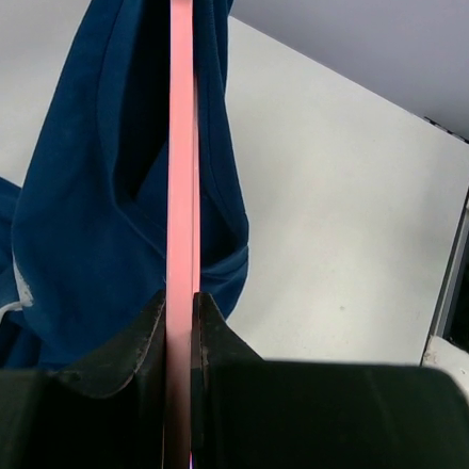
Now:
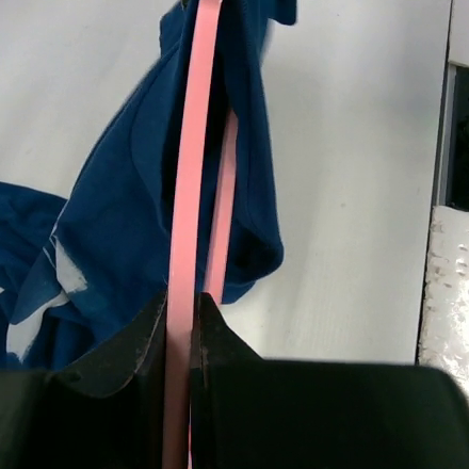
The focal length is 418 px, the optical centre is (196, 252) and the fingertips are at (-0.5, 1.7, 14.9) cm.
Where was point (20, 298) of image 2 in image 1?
out of view
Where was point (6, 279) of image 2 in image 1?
out of view
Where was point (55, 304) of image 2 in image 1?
[14, 308]
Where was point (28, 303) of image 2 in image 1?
out of view
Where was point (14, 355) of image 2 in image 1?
out of view
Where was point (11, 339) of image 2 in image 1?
out of view
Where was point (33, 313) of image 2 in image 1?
out of view
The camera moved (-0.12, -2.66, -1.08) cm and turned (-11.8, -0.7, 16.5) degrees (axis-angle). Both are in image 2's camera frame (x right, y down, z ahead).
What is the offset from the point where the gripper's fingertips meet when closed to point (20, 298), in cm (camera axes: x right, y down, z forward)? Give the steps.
Match in image 1: out of view, so can't triangulate
Estimated depth ≈ 33.1 cm
Right of the camera = (x − centre x) × depth / focal length = (20 − 196) × 33.1 / 418 = -13.9 cm
Down from the camera = (y − centre y) × depth / focal length = (298 − 252) × 33.1 / 418 = 3.6 cm
Offset = (right, down, depth) − fingertips = (-13.9, 3.6, 33.1) − (-0.5, 1.7, 14.9) = (-13.4, 1.9, 18.2) cm
Between the fingers? no
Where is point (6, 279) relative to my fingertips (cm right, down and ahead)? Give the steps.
Match in image 1: out of view, so can't triangulate
Estimated depth ≈ 35.4 cm
Right of the camera = (x − centre x) × depth / focal length = (6 − 196) × 35.4 / 418 = -16.1 cm
Down from the camera = (y − centre y) × depth / focal length = (279 − 252) × 35.4 / 418 = 2.3 cm
Offset = (right, down, depth) − fingertips = (-16.1, 2.3, 35.4) − (-0.5, 1.7, 14.9) = (-15.6, 0.6, 20.5) cm
Between the fingers? no
